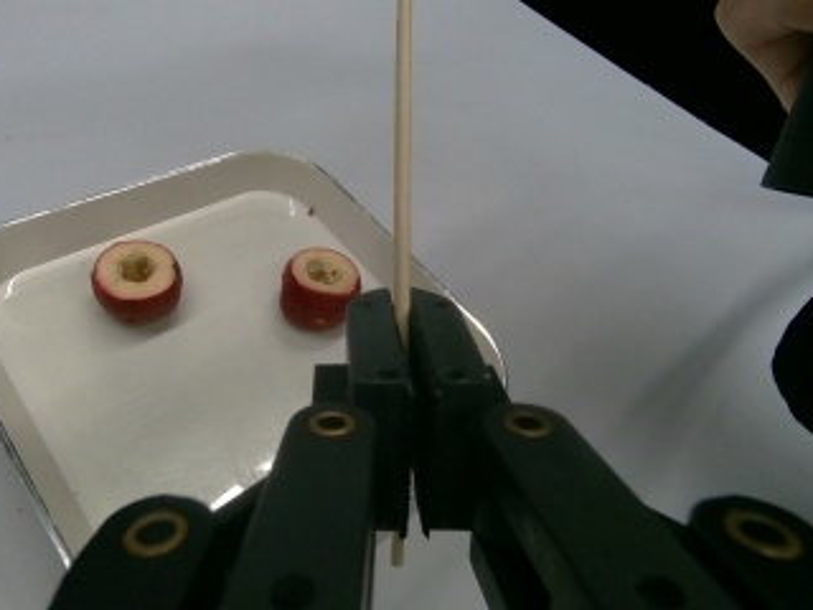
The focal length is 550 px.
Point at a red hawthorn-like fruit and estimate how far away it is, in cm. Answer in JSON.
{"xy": [135, 278], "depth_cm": 19.3}
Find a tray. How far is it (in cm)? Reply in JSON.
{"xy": [143, 413], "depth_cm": 17.4}
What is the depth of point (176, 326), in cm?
19.6
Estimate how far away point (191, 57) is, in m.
0.308
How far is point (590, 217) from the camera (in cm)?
30.0
